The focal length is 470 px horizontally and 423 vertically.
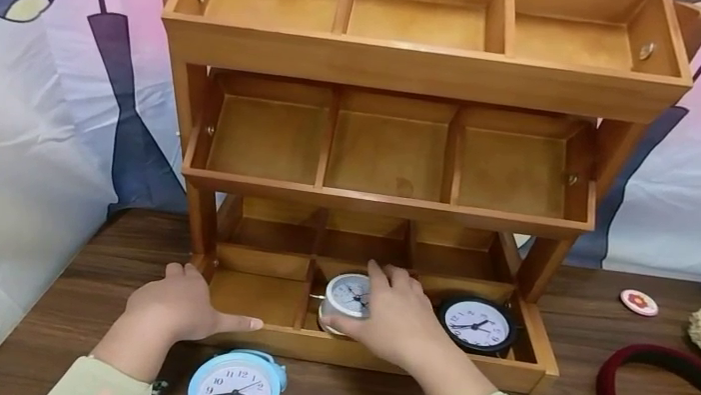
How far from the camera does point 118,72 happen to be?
0.518 metres

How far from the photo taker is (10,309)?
1.592 ft

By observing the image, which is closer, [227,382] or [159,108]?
[227,382]

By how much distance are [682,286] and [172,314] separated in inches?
28.73

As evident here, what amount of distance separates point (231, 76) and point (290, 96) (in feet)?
0.214

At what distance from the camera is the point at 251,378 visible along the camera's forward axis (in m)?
0.450

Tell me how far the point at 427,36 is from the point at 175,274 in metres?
0.357

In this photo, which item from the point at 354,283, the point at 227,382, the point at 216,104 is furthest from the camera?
the point at 354,283

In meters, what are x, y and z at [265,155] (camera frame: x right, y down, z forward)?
(-0.094, -0.051, 0.514)

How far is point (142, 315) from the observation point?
1.232ft

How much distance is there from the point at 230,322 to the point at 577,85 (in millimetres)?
384

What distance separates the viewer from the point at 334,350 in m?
0.490

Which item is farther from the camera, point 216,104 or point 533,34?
point 216,104

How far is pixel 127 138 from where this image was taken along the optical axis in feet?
1.896

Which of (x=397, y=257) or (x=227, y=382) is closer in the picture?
(x=227, y=382)

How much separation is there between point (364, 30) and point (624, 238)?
510 millimetres

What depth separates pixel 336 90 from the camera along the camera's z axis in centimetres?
49.0

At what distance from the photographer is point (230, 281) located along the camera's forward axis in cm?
59.4

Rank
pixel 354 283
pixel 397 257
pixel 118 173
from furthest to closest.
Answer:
pixel 397 257 > pixel 118 173 > pixel 354 283

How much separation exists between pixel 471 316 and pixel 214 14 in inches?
17.48

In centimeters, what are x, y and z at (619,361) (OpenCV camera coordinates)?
(30.8, 20.9, 54.7)

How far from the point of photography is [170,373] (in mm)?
464

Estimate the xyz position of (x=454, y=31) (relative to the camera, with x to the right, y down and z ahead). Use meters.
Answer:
(0.092, -0.164, 0.436)
